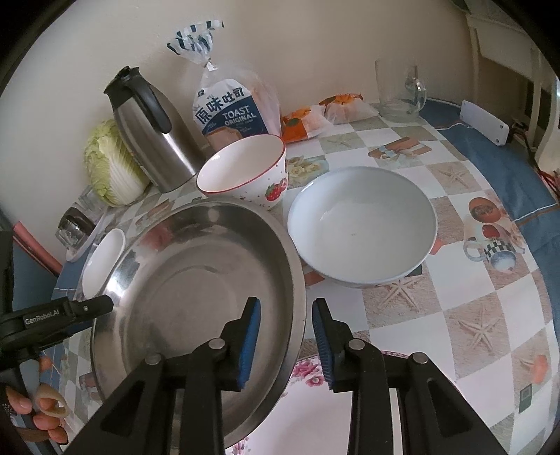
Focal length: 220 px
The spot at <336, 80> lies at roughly 350 millimeters from the camera.
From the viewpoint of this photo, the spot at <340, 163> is 272 millimeters away.
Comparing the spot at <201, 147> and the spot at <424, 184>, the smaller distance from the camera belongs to the spot at <424, 184>.
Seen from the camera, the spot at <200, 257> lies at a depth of 202 millimeters.
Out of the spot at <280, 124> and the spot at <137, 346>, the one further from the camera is the spot at <280, 124>.
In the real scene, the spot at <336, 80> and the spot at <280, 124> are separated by 188 millimeters, point to point.
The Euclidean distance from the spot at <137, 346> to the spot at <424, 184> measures 370 millimeters.
